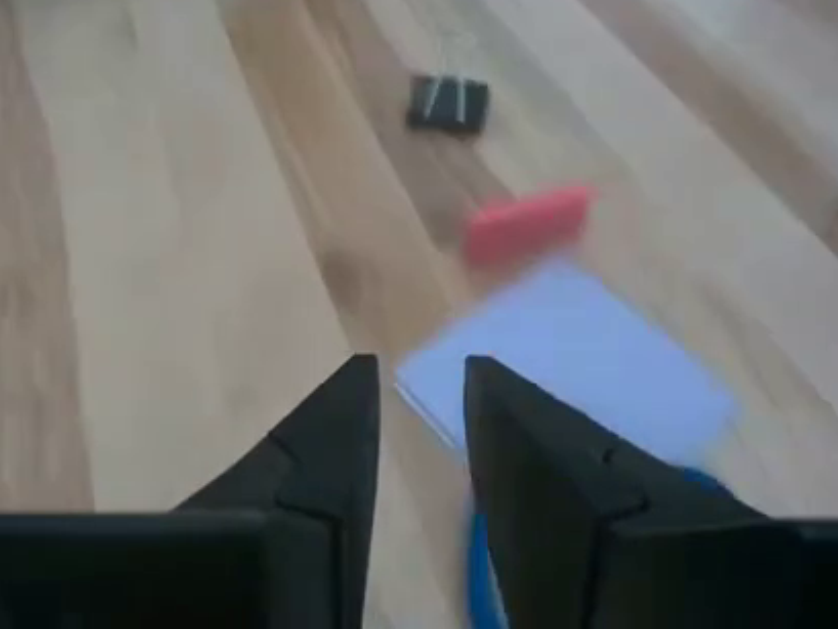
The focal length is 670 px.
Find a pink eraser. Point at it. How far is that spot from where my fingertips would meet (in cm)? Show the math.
Where the fingertips would meet: pixel (423, 377), depth ≈ 10.9 cm
Pink eraser: pixel (517, 228), depth ≈ 23.5 cm
Forward = object depth - fingertip depth = 23.5 - 10.9 = 12.6 cm
Right of the fingertips ≈ 4.5 cm
Down from the fingertips ≈ -3.1 cm
Straight-line distance = √(forward² + right² + down²) = √(12.6² + 4.5² + (-3.1)²) = 13.7 cm
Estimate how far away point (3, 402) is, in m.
0.212
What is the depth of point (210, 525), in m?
0.036
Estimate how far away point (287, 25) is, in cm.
32.9
